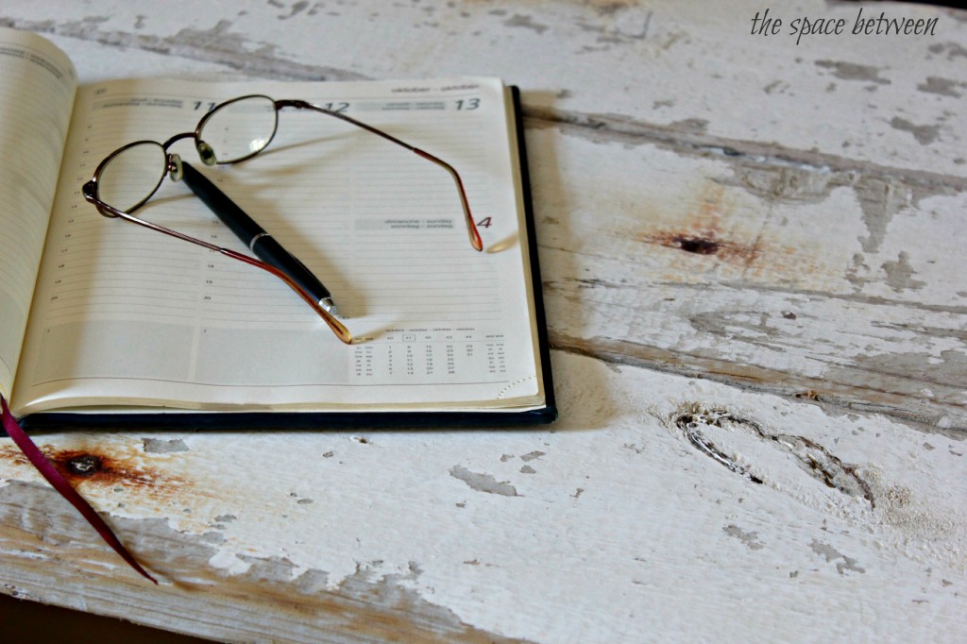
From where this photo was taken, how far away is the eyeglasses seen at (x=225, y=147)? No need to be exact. ~18 inches
